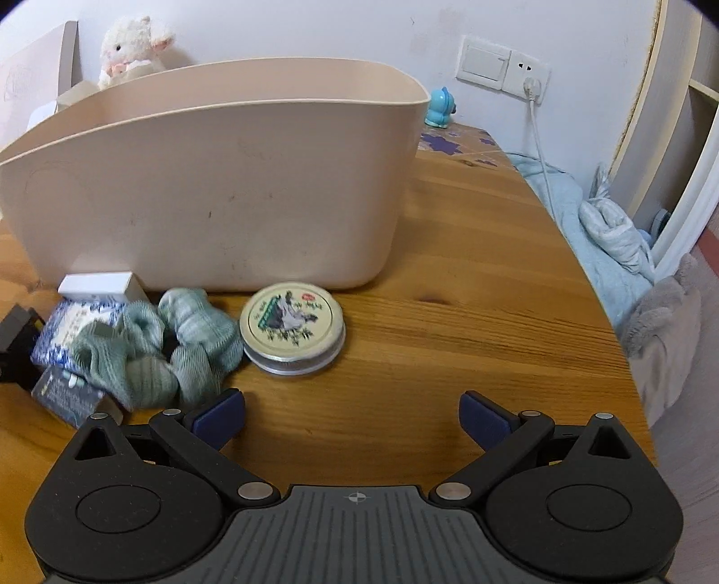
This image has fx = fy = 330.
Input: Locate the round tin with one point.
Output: column 292, row 328
